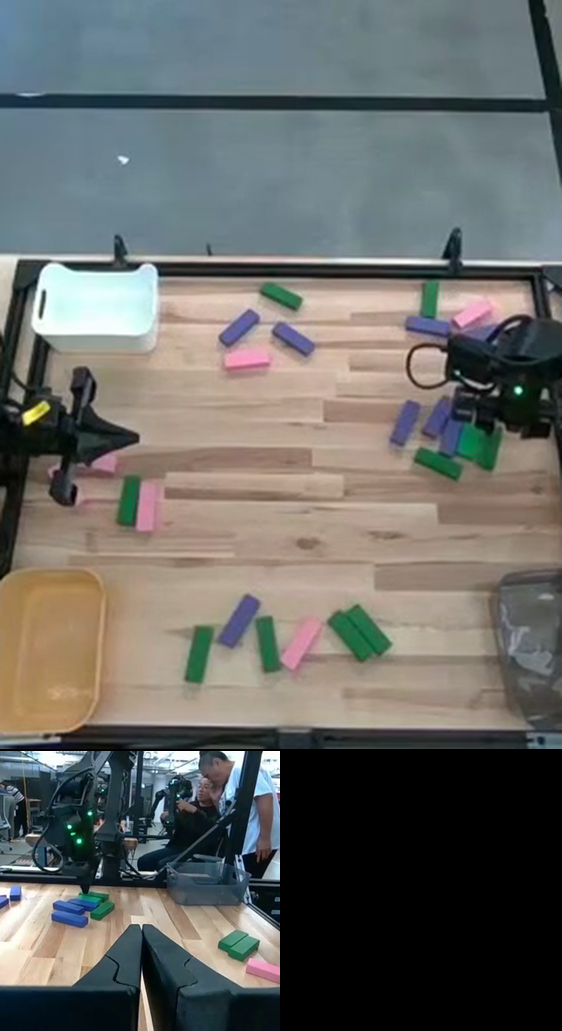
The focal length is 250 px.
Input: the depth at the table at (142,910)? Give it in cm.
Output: 60.8
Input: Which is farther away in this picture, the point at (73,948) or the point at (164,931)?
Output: point at (164,931)
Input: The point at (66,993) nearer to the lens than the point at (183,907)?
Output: Yes
